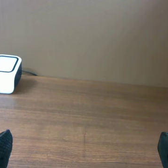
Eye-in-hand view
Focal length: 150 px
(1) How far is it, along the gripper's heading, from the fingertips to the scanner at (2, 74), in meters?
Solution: about 0.350 m
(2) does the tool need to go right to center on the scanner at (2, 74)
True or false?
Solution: false
